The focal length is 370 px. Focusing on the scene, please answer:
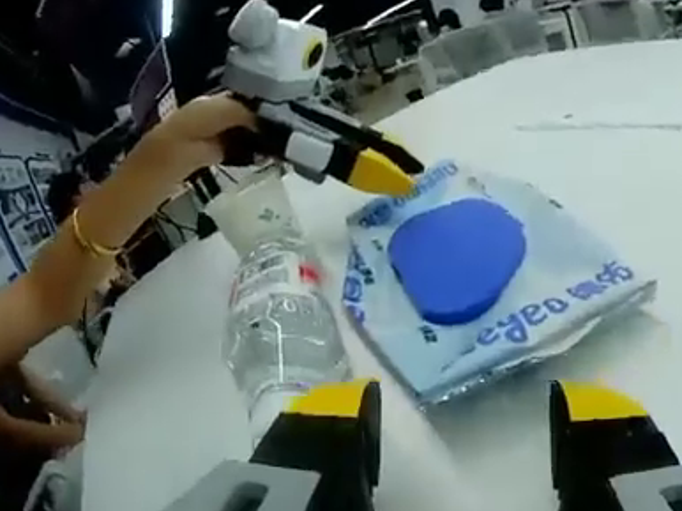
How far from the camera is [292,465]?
0.245 feet

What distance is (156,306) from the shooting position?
0.473 m

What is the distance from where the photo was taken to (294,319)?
0.169m

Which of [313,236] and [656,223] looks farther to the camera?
[313,236]

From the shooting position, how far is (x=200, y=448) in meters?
0.198

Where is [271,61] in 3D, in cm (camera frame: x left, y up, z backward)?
(6.3, 14.4, -25.9)

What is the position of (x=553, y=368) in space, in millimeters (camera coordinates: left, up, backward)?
(-82, -48, -128)

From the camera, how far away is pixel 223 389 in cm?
23.7

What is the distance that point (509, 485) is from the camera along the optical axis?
10.1 centimetres

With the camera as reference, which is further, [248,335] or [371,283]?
[371,283]

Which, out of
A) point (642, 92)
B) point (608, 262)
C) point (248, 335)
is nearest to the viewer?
point (608, 262)

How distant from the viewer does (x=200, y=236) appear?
654 millimetres

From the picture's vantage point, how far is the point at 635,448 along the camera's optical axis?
5.5 cm

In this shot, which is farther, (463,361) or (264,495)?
(463,361)

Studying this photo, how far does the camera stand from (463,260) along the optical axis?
0.192 m

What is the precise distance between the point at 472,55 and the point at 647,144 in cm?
171.9

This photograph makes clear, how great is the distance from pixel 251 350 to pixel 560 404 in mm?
127

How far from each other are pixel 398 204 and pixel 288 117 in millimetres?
111

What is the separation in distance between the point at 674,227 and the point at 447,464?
169mm

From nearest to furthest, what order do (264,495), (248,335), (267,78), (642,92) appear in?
(264,495) < (248,335) < (267,78) < (642,92)

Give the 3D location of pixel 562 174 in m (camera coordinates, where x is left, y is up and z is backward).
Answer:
(-0.170, 0.063, -0.248)

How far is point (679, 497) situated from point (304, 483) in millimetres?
72

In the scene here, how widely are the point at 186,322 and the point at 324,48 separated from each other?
29.4cm
